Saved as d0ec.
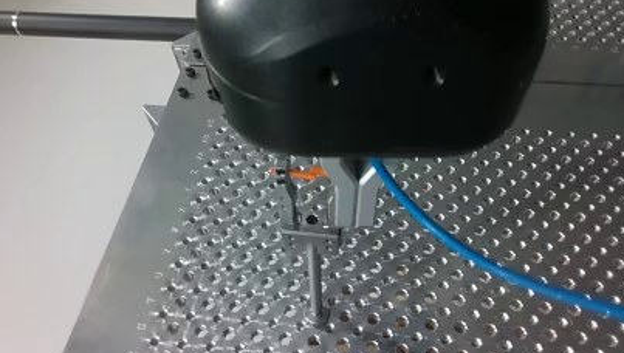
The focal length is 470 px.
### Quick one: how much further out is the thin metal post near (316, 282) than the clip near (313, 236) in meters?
0.055

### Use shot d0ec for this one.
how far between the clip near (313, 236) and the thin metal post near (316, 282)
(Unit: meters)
0.066

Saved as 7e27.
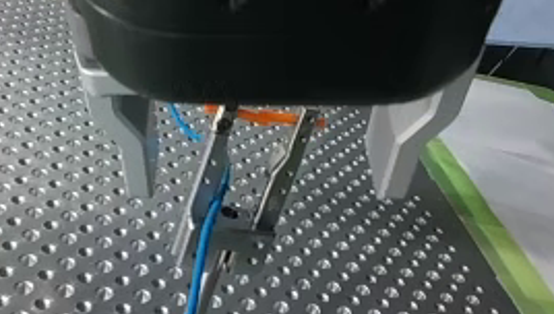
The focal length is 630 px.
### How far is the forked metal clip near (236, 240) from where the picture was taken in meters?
0.202

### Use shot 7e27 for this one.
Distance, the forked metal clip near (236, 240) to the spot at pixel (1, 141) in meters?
0.265

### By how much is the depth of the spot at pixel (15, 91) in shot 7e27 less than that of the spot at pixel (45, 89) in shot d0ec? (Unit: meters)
0.083

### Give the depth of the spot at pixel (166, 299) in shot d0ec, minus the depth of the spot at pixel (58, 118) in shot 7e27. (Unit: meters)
-0.104

